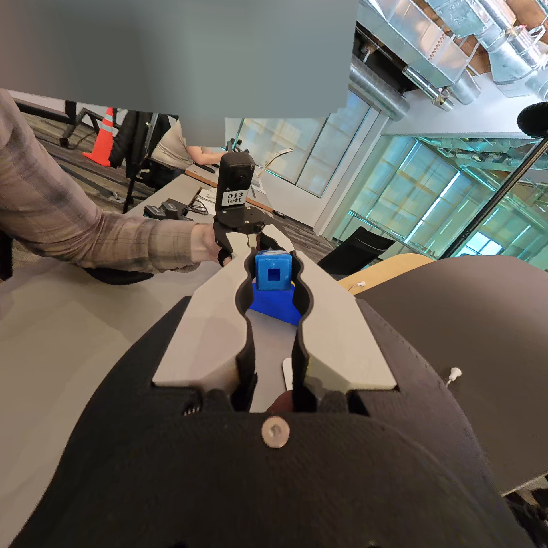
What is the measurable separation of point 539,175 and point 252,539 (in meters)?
5.34

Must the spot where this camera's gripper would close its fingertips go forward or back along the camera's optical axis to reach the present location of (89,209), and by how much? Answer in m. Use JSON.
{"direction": "forward", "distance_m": 0.234}

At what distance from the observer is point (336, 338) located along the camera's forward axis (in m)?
0.08

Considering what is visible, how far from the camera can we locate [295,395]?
7.8 cm

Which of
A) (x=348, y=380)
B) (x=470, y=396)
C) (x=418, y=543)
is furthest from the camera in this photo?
(x=470, y=396)

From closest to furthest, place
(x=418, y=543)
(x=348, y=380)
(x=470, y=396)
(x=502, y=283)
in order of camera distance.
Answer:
(x=418, y=543) < (x=348, y=380) < (x=470, y=396) < (x=502, y=283)

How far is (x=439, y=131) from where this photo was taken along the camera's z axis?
341.3 cm

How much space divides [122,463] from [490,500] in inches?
2.80

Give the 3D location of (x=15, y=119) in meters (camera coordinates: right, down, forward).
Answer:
(-0.303, -0.181, 0.269)

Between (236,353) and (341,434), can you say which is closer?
(341,434)

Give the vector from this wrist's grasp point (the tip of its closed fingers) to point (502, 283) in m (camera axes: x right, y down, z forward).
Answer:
(0.401, 0.032, 0.251)

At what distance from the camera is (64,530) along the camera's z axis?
38 mm

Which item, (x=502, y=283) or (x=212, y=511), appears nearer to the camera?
(x=212, y=511)

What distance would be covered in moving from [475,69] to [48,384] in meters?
4.85

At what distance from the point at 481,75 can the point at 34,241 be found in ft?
15.72

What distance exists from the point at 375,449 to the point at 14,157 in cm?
43.9

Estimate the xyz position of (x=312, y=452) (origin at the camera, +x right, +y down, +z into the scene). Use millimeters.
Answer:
(8, 36, 47)

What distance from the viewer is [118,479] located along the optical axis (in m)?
0.04

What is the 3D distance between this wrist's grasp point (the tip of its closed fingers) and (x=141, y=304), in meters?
0.41

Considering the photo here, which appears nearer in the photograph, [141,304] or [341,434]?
[341,434]

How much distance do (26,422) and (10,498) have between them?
67mm

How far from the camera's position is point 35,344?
31.3 cm

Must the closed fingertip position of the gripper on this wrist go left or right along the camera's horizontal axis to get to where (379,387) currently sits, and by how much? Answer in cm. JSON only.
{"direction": "right", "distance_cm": 2.8}

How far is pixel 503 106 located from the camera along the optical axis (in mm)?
2669

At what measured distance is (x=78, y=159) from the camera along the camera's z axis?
2.87 m

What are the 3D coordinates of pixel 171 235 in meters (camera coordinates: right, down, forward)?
(-0.182, -0.067, 0.406)

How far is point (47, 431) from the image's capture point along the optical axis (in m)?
0.25
